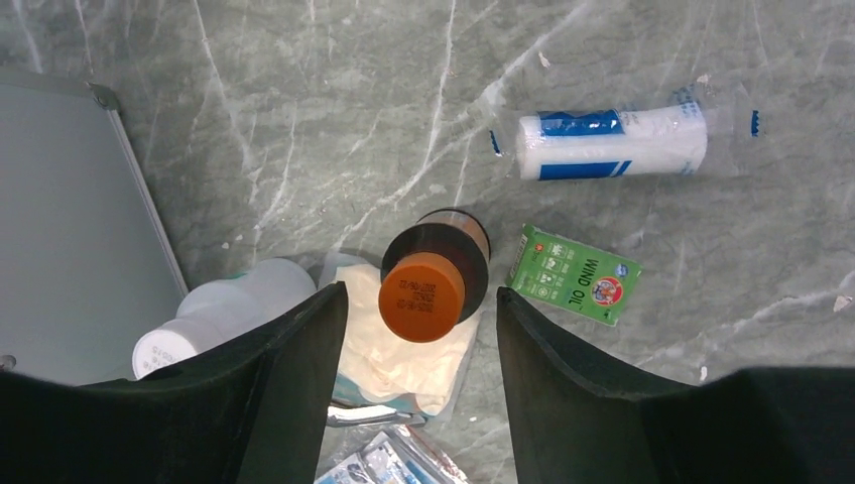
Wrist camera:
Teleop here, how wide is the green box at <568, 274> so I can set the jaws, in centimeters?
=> ~3.3cm
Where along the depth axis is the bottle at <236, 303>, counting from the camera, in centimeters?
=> ~18.9cm
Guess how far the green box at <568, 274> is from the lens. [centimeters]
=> ~21.6cm
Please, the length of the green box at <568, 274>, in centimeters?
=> ~5.9cm
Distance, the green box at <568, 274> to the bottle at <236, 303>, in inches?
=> ~6.1in
